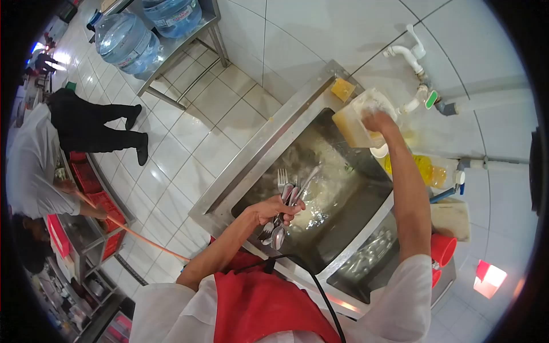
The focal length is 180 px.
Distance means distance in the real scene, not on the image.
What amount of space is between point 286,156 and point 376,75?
0.489m

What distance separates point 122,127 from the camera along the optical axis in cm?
108.8

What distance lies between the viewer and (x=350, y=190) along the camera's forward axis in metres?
0.744

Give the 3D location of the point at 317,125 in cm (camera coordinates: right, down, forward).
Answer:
(16.9, -18.4, 67.0)

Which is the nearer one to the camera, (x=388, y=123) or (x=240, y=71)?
(x=388, y=123)

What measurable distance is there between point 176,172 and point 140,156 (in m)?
0.401

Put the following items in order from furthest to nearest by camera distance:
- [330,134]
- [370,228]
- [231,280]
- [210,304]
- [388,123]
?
[330,134] > [370,228] > [388,123] > [231,280] > [210,304]

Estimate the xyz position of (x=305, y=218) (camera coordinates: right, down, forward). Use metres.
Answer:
(0.137, 0.209, 0.749)

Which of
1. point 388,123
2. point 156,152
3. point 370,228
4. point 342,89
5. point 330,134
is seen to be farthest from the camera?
point 156,152

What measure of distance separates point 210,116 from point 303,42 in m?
0.963

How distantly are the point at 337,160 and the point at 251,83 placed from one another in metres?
0.957

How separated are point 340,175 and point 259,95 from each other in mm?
909

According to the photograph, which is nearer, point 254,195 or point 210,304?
point 210,304

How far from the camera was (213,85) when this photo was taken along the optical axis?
122.1 centimetres

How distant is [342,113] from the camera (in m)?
0.436

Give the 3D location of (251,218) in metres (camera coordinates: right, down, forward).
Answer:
(-0.057, 0.117, 0.424)

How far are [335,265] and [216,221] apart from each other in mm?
457

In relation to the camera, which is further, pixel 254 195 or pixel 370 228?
pixel 254 195

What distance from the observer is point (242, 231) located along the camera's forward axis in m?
0.409

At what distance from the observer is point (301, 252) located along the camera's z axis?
69.6 cm

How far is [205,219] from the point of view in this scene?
1.616 ft

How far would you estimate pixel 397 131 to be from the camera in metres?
0.332

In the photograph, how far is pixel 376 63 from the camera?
1.185 ft
